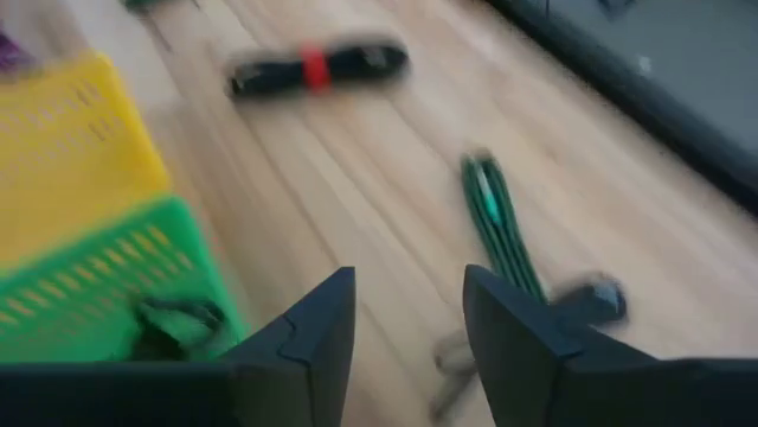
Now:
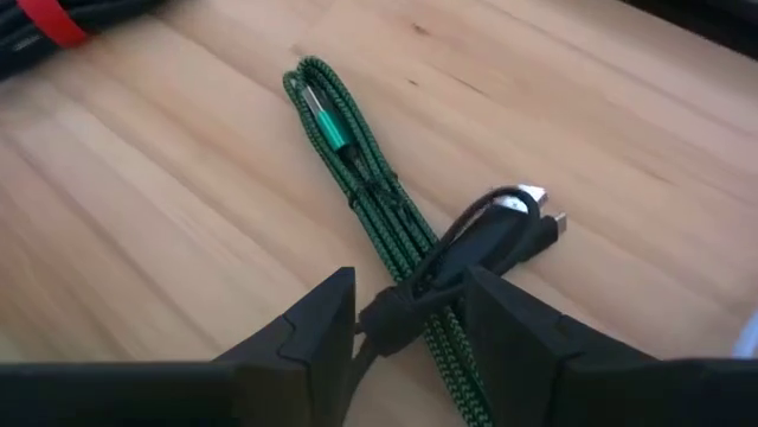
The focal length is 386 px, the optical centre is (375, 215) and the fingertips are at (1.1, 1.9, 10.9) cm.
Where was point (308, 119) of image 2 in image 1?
[475, 194]
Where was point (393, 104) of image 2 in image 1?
[530, 203]
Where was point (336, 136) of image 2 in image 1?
[495, 213]
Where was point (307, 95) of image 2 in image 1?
[480, 177]
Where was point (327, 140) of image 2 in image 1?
[488, 213]
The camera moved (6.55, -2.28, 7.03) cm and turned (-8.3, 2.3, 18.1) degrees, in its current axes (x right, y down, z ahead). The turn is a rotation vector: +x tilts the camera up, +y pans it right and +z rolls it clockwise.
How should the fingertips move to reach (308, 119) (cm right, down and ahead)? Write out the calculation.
Same point in image 1: (475, 194)
Lens distortion: small
With the camera's turn undone = (475, 194) rotated by (8.3, -2.3, -18.1) degrees = (441, 110)
Disparity in x = 441 - 308 = 133 px
Pixels from centre = 441 - 375 = 66 px
Depth = (focal length × move right - pixels from centre × move ahead) / disparity = (386 × 6.55 - 66 × 7.03) / 133 = (2528.3 - 463.98) / 133 = 2064.32 / 133 = 15.5 cm
Right of the camera = (x - centre x) × depth / focal length = (308 - 375) × 15.5 / 386 = -2.7 cm
Down from the camera = (y - centre y) × depth / focal length = (119 - 215) × 15.5 / 386 = -3.9 cm
Offset = (right, down, depth) - fingertips = (-2.7, -3.9, 15.5) - (1.1, 1.9, 10.9) = (-3.8, -5.8, 4.6) cm
Between the fingers? no
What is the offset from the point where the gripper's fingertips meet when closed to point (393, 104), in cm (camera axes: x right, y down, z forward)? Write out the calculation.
Same point in image 1: (530, 203)
Lens distortion: small
With the camera's turn undone = (530, 203) rotated by (8.3, -2.3, -18.1) degrees = (496, 102)
Disparity in x = 496 - 393 = 103 px
Pixels from centre = 496 - 375 = 121 px
Depth = (focal length × move right - pixels from centre × move ahead) / disparity = (386 × 6.55 - 121 × 7.03) / 103 = (2528.3 - 850.63) / 103 = 1677.67 / 103 = 16.3 cm
Right of the camera = (x - centre x) × depth / focal length = (393 - 375) × 16.3 / 386 = 0.8 cm
Down from the camera = (y - centre y) × depth / focal length = (104 - 215) × 16.3 / 386 = -4.7 cm
Offset = (right, down, depth) - fingertips = (0.8, -4.7, 16.3) - (1.1, 1.9, 10.9) = (-0.3, -6.6, 5.4) cm
Between the fingers? no
